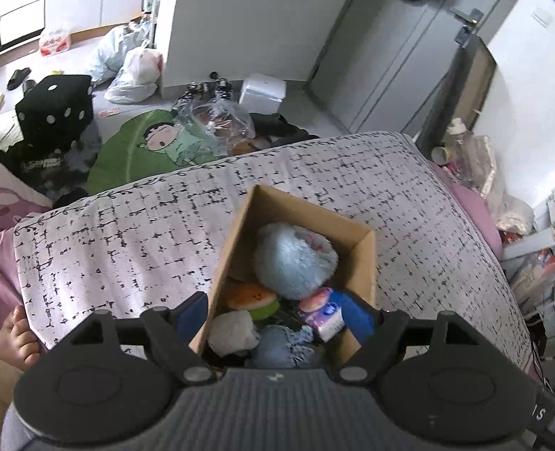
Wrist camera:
distance camera pixel x=374, y=260
Measure in cm.
=> About 27.4 cm
From the camera's point of view, which is nearer: pixel x=77, y=193 or the spot at x=325, y=317?
=> The spot at x=325, y=317
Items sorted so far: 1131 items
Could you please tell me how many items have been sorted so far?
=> 1131 items
What distance is the spot at x=279, y=346 from the camera at in cm?
=> About 23.1 cm
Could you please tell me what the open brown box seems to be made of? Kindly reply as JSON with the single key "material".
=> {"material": "cardboard"}
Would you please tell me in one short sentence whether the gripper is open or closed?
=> The gripper is open, with a gap between its two black fingers.
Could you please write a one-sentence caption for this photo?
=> A black gripper reaches over an open box of assorted items on a patterned surface.
